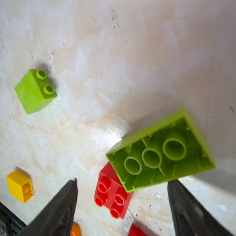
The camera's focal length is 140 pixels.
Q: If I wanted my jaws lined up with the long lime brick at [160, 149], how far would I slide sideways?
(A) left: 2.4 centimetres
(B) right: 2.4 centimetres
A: (B) right: 2.4 centimetres
